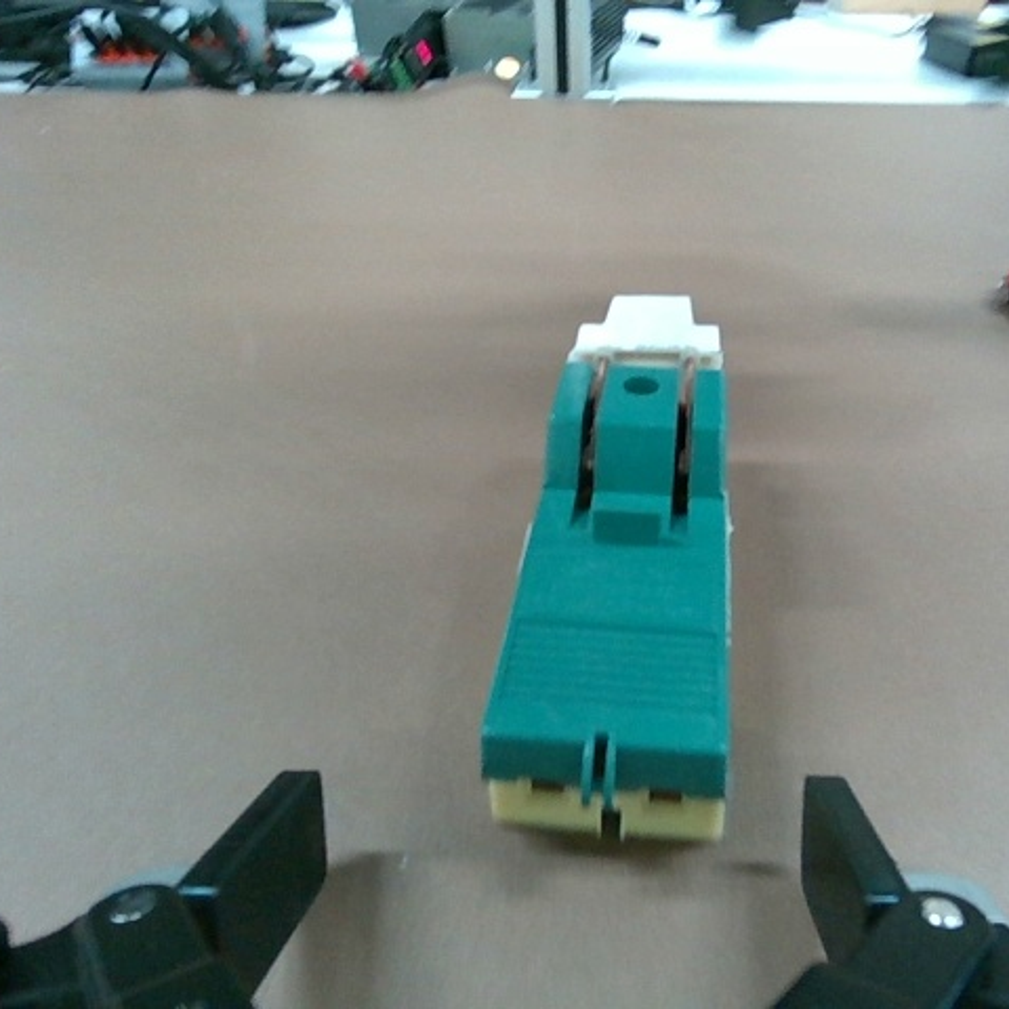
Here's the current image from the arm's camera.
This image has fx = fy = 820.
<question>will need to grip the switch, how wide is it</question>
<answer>0.04 m</answer>
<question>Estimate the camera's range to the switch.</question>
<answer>0.16 m</answer>
